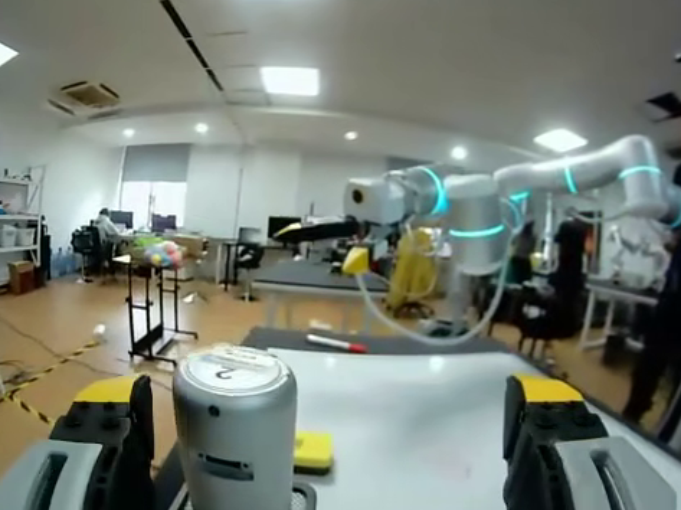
| range to the spot at pixel (586, 334) | 2.55 m |
| nearer item, the spot at pixel (543, 355) vs the spot at pixel (357, 159) | the spot at pixel (543, 355) |
| viewer distance to the spot at pixel (547, 51) | 1.64 m |
| depth reading for the spot at pixel (441, 81) | 2.63 m |
| the spot at pixel (547, 51) → the spot at pixel (504, 131) length | 2.05 m |
| the spot at pixel (504, 131)/the spot at pixel (113, 46) closer to camera | the spot at pixel (113, 46) |
| the spot at pixel (441, 81)–the spot at pixel (357, 159) distance | 2.33 m |
